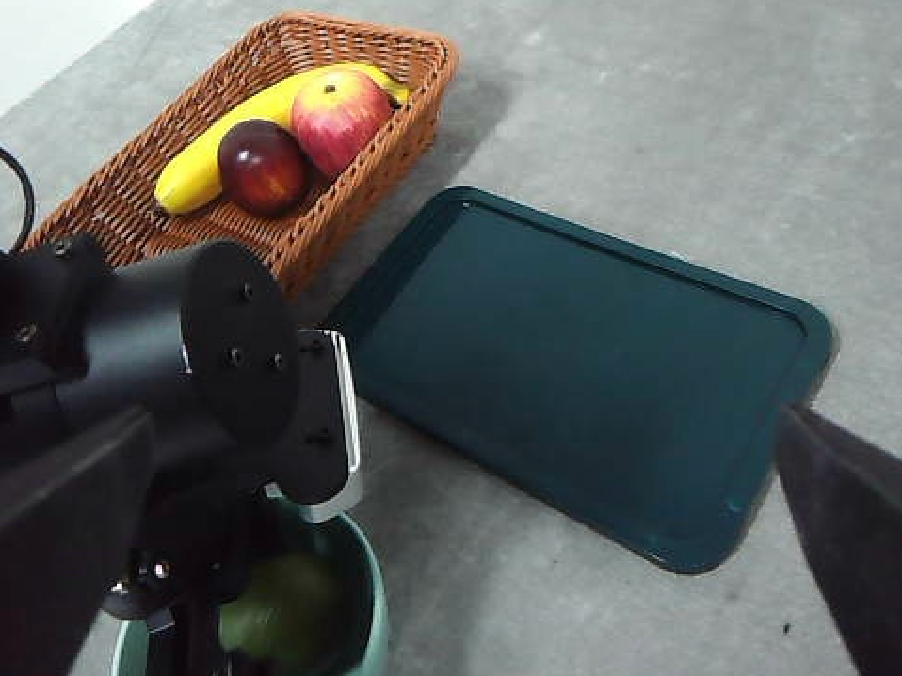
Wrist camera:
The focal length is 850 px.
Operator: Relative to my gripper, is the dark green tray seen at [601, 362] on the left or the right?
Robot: right
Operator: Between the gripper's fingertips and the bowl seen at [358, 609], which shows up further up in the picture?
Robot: the gripper's fingertips
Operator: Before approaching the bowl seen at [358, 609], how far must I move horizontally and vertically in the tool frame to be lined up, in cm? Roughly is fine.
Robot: left 5 cm, down 22 cm
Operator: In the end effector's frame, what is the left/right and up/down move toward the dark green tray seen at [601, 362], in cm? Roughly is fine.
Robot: right 8 cm, down 17 cm
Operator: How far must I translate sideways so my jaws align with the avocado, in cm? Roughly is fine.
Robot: left 7 cm
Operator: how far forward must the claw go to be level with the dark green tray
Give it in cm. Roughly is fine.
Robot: 31 cm
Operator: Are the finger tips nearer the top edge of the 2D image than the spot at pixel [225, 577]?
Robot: yes
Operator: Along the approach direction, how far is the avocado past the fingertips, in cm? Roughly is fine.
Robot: 17 cm
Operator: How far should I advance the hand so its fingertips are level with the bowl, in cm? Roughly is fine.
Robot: 18 cm
